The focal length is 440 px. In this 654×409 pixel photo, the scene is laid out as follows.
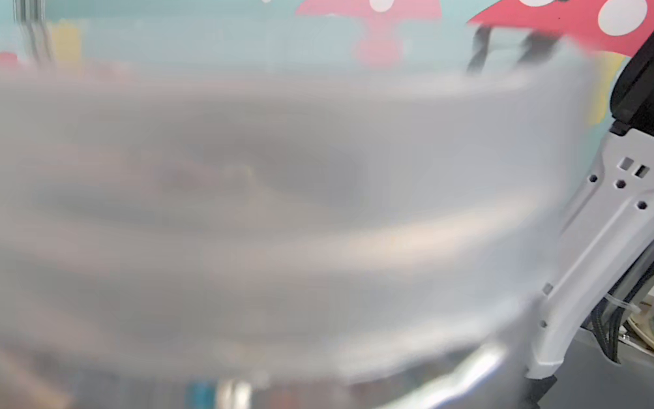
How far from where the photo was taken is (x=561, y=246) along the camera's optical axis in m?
0.401

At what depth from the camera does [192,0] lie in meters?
0.653

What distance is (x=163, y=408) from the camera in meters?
0.188

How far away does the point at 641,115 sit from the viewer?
0.369 meters

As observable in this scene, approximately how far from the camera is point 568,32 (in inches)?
24.87

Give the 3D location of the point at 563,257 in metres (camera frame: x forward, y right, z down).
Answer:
(0.399, 0.179, 0.037)

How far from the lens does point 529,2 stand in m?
0.620

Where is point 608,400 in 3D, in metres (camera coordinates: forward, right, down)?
(0.672, 0.345, 0.229)

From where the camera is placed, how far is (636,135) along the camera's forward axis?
0.366 m

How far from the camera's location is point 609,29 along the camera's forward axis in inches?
24.63

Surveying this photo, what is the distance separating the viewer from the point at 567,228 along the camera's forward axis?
0.398 meters

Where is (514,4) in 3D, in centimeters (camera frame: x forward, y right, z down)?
(62.2, 23.7, -24.7)
